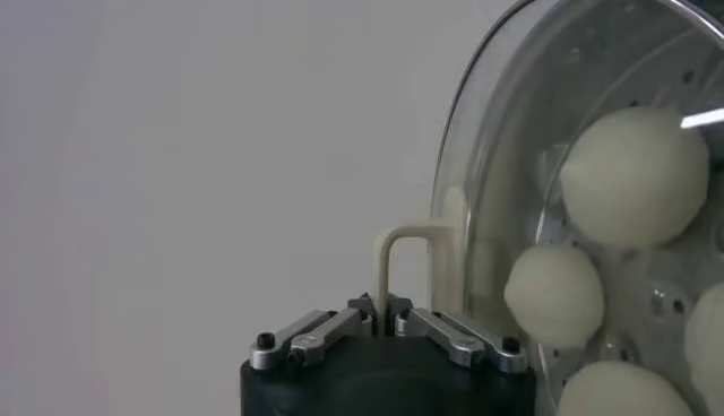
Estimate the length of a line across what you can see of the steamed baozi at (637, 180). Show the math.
Physical span: about 8.0 cm
Edges: (586, 129), (685, 228)
Span in pixels = sqrt((685 - 586)^2 + (228 - 129)^2) = 140 px
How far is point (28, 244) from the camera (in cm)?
48.0
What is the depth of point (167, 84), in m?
0.47
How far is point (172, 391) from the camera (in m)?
0.49
